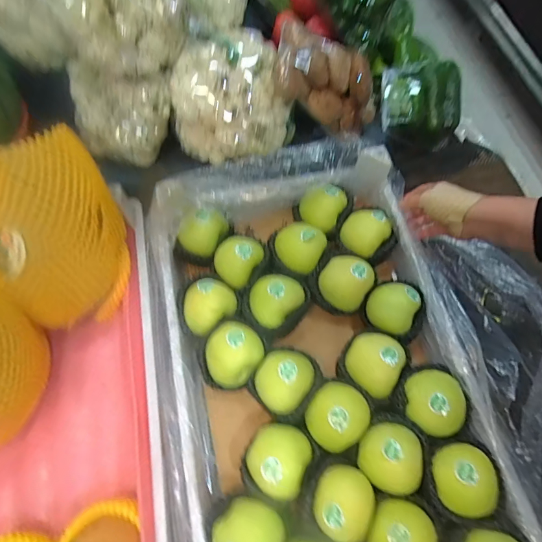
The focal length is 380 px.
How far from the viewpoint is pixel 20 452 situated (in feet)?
1.695

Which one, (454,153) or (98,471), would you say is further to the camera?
(454,153)

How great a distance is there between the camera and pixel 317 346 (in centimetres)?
57.6

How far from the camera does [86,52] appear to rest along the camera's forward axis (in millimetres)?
504

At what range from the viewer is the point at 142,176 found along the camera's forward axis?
2.072 feet

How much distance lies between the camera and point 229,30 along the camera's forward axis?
22.19 inches

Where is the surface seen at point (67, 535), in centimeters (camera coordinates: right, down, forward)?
(-22.9, 29.7, 42.9)

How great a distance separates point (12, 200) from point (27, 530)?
1.320ft

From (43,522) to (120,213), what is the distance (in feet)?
1.349

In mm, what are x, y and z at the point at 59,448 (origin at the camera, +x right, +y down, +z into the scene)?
(-287, 240, 518)

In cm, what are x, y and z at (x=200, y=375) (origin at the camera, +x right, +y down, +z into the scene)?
(-9.9, 14.6, 53.7)

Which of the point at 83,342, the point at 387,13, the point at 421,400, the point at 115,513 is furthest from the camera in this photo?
the point at 387,13

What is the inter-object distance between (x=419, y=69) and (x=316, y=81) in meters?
0.268

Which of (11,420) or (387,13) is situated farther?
(387,13)

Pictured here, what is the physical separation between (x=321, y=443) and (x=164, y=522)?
0.207 metres

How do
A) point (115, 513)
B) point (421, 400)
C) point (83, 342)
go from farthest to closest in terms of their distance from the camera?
1. point (83, 342)
2. point (421, 400)
3. point (115, 513)

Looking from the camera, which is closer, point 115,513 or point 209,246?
point 115,513

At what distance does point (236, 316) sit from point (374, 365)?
20.5 centimetres

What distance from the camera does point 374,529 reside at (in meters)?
0.443

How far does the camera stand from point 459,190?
1.692ft

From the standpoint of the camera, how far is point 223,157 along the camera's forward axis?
58.8 centimetres

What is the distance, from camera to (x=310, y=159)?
1.927ft

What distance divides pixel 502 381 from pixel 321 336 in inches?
9.51
